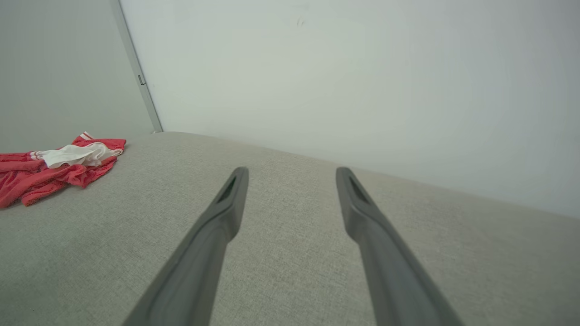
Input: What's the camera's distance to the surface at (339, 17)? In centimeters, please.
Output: 45.9
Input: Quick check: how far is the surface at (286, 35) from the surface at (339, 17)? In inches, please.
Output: 5.1
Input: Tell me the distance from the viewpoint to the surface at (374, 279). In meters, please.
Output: 0.066
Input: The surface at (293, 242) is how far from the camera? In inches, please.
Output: 10.1
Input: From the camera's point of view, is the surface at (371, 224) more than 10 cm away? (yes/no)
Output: no
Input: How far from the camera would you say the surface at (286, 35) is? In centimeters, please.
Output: 52.6
